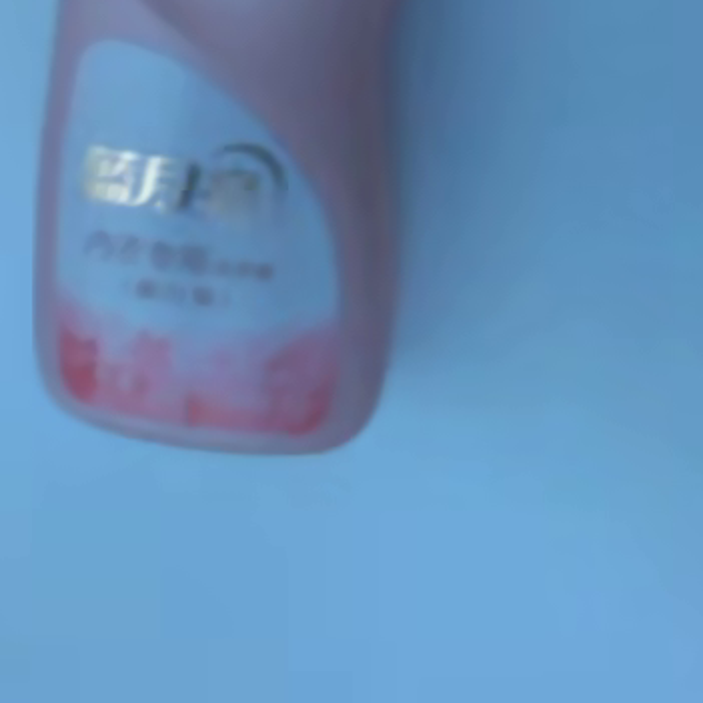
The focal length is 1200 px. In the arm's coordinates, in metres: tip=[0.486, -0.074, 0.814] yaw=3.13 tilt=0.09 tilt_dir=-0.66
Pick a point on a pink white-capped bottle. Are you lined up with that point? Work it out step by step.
Pink white-capped bottle: pixel (215, 261)
Where the gripper would land: (346, 293)
Gap right in the image ≈ -0.018 m
Gap up in the image ≈ 0.006 m
Image right, in the arm's axes = (cos(yaw), sin(yaw)) = (cos(3.13), sin(3.13)) = (-1.000, 0.012)
Image up, in the arm's axes = (-sin(yaw), cos(yaw)) = (-0.012, -1.000)
Move = gap right × image right + gap up × image up = -0.018 × (-1.000, 0.012) + 0.006 × (-0.012, -1.000) = (0.018, -0.006) m
New position = tip + move = (0.486, -0.074) + (0.018, -0.006) = (0.504, -0.080) m
Length of the move = √(0.018² + (-0.006)²) = 0.019 m
Lined up (within 0.02 m)? 0.019 < 0.02, so yes
